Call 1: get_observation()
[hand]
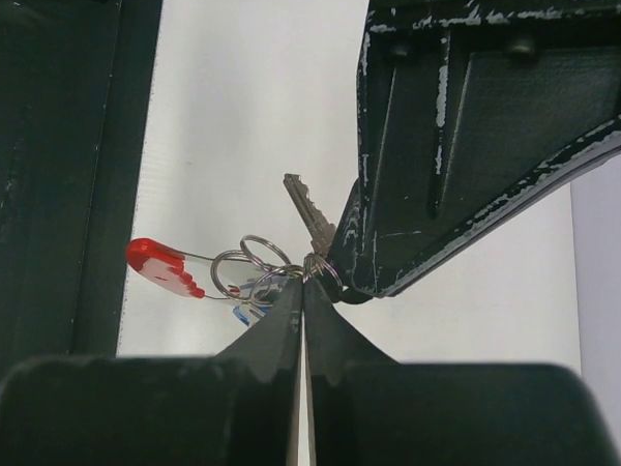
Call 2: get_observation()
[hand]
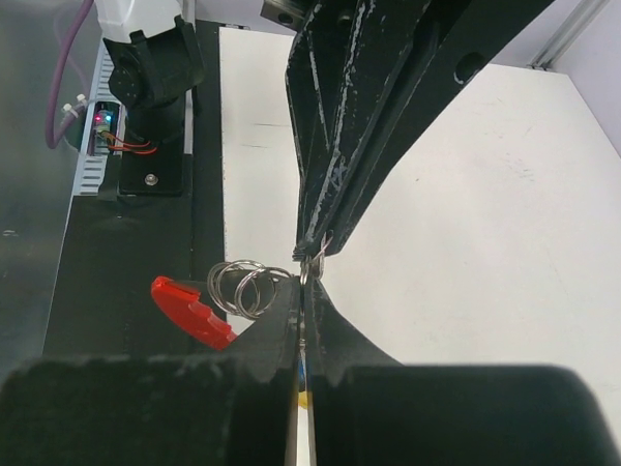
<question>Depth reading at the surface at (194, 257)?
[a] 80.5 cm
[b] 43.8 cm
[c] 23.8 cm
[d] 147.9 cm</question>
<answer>[b] 43.8 cm</answer>
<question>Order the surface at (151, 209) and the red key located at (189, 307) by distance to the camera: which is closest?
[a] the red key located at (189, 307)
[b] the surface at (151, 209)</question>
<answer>[a] the red key located at (189, 307)</answer>
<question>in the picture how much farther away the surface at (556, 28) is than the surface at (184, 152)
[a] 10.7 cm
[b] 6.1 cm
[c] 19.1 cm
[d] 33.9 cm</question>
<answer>[d] 33.9 cm</answer>
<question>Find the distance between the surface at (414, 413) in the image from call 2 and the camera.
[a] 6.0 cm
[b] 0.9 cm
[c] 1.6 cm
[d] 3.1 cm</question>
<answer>[d] 3.1 cm</answer>
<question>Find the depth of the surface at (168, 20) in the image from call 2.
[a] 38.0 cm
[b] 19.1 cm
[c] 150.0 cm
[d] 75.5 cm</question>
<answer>[a] 38.0 cm</answer>
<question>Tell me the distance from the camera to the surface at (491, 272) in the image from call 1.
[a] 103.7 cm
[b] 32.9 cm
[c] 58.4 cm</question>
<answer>[c] 58.4 cm</answer>
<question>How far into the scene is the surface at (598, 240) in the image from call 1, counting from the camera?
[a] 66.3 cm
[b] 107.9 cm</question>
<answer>[a] 66.3 cm</answer>
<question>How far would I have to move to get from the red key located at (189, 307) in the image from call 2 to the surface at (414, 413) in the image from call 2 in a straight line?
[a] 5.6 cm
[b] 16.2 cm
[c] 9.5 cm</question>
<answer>[b] 16.2 cm</answer>
